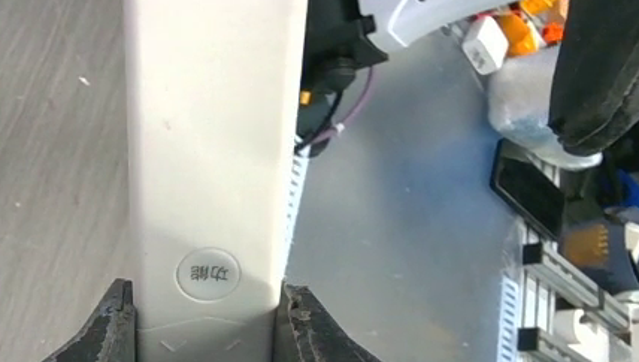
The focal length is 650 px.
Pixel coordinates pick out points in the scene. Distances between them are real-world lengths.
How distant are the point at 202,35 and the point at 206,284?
4.7 cm

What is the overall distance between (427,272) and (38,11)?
47.8cm

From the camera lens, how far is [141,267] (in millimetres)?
117

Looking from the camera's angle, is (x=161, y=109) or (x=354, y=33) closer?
(x=161, y=109)

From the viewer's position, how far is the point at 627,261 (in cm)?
240.1

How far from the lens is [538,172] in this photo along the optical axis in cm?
94.4

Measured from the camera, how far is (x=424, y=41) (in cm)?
82.5

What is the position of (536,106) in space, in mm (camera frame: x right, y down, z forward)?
(265, -90, 850)

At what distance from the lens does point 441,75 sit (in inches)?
32.86

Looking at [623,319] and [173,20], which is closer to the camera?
[173,20]

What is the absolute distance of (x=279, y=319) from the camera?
11.7cm

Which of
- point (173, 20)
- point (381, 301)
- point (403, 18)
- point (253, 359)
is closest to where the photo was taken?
point (173, 20)

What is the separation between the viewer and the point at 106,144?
47.4cm

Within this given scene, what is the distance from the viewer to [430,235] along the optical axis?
744 mm

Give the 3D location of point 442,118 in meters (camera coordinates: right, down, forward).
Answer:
(0.146, -0.074, 0.817)

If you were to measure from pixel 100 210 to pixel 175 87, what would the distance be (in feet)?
1.253

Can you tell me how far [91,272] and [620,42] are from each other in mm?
410

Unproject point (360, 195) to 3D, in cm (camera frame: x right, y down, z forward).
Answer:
(3.9, 1.5, 67.1)

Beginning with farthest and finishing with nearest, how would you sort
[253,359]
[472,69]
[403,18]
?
[472,69]
[403,18]
[253,359]

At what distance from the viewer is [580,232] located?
2492 millimetres

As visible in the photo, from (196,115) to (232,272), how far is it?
32 millimetres

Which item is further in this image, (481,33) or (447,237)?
(481,33)
